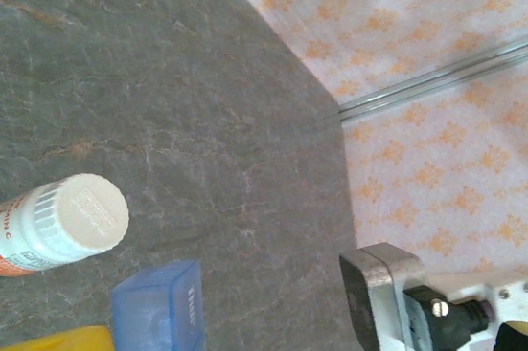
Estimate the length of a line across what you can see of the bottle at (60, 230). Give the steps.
Physical size: about 4.1 cm
Endpoints: (45, 184), (71, 262)
Size in the image = sqrt((71 - 45)^2 + (262 - 184)^2) = 82 px
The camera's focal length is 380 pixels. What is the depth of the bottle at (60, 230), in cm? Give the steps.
Distance = focal length * physical size / size in the image = 380 * 4.1 / 82 = 19.0 cm
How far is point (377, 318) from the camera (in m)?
0.136
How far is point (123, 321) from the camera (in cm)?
11.1
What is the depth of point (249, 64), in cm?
53.7
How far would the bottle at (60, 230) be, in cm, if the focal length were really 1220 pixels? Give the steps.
Distance = focal length * physical size / size in the image = 1220 * 4.1 / 82 = 61.0 cm
